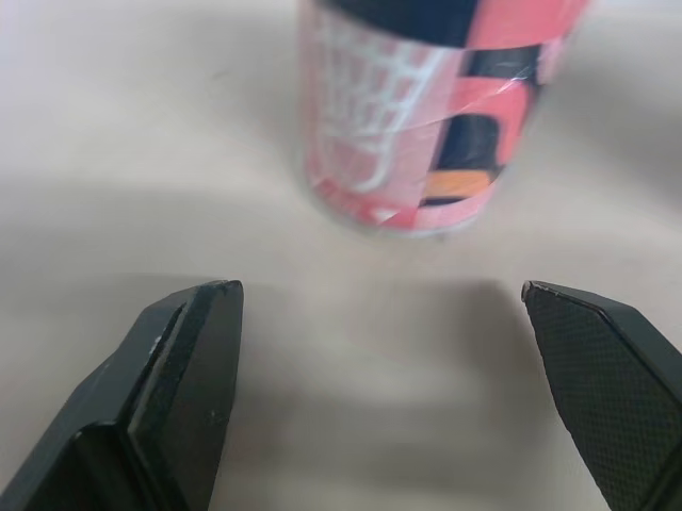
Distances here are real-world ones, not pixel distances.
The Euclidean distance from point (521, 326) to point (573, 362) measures 2.5 cm.
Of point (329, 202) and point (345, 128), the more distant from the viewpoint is point (329, 202).
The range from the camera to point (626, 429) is 6.6 cm.
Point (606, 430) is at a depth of 7.1 cm.
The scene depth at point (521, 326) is 10.5 cm.
